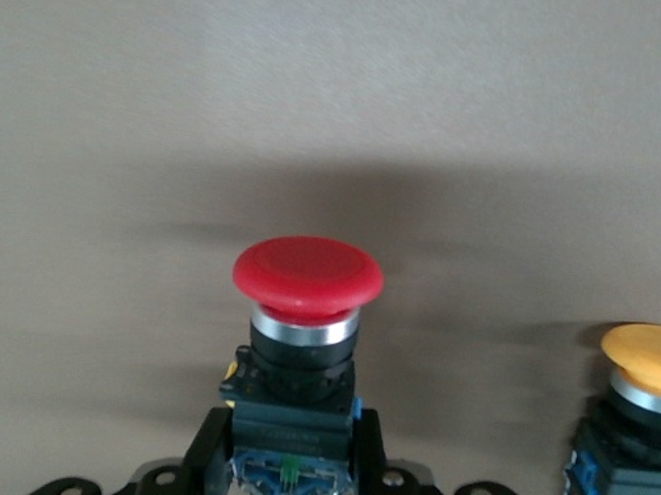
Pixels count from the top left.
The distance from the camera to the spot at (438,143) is 6.7 in.
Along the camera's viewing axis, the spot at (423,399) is 7.7 in out.
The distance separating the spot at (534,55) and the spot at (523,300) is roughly 3.2 in.
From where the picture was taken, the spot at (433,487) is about 4.7 in away.
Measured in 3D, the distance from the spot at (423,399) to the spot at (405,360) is 0.7 in.
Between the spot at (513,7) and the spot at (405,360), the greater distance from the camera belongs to the spot at (405,360).
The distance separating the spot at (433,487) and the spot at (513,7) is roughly 5.6 in.
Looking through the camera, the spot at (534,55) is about 6.4 in away.
